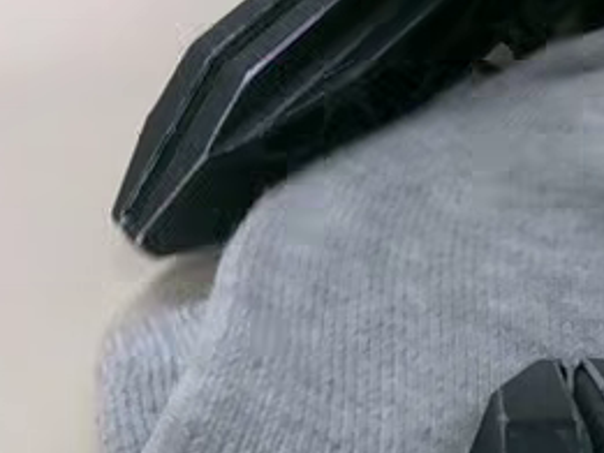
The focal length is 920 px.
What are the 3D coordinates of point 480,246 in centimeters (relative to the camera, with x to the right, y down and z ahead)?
(2.3, 0.2, 11.5)

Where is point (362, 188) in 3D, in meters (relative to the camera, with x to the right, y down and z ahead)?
(0.008, -0.005, 0.123)

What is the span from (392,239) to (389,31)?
0.043 meters

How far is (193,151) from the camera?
136 millimetres

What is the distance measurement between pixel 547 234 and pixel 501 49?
51 mm

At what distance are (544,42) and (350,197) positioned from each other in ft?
0.181

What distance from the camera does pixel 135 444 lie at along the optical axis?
10.6 cm

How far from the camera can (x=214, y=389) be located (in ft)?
0.306

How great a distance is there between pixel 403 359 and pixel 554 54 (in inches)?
2.68

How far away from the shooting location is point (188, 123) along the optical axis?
14.1 cm

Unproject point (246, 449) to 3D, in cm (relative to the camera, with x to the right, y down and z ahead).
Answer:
(-0.5, 2.2, 8.8)

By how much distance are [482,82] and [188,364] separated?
2.87 inches

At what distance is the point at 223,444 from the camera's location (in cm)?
8.8

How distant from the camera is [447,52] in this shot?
148 millimetres

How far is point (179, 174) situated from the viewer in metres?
0.135

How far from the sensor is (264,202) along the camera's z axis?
0.127 metres

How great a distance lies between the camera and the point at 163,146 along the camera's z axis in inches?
5.48
